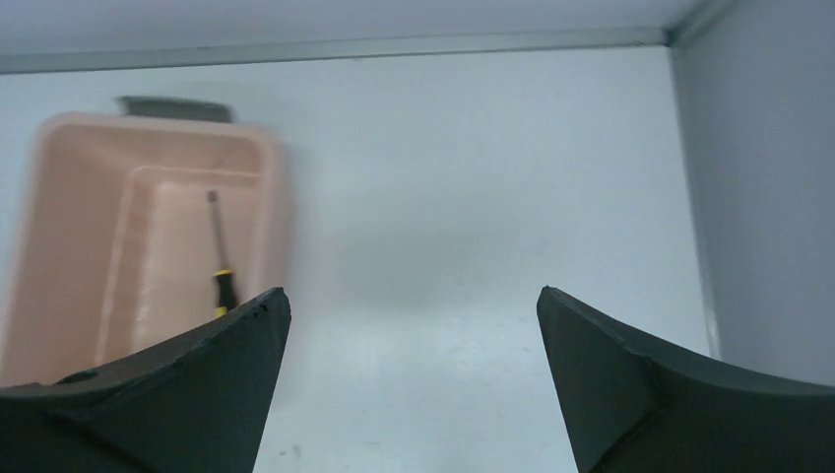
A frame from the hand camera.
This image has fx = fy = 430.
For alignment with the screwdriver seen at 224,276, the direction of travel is left.
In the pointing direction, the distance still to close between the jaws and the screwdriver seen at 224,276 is 7.8 in.
